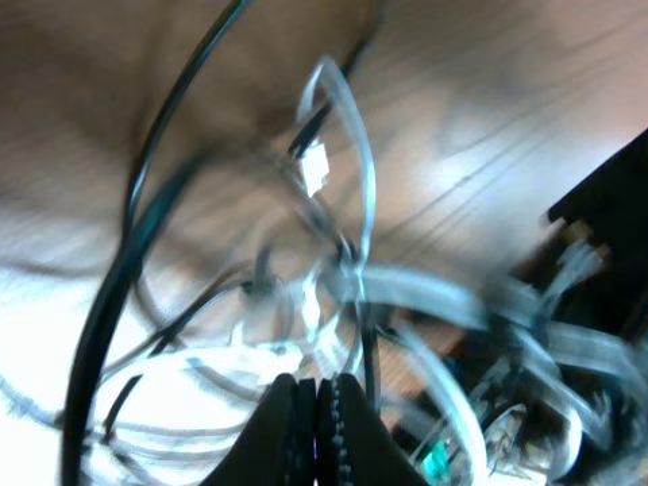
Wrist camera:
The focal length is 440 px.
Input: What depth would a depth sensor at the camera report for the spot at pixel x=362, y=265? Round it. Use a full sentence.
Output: Along the camera's viewing axis, the spot at pixel x=362, y=265 is 27cm out.
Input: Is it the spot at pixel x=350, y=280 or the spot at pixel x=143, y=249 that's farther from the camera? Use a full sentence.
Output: Checking the spot at pixel x=350, y=280 against the spot at pixel x=143, y=249, the farther from the camera turns out to be the spot at pixel x=350, y=280.
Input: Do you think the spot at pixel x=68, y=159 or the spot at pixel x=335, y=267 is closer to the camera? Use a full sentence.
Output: When the spot at pixel x=68, y=159 and the spot at pixel x=335, y=267 are compared by distance to the camera, the closer is the spot at pixel x=68, y=159.
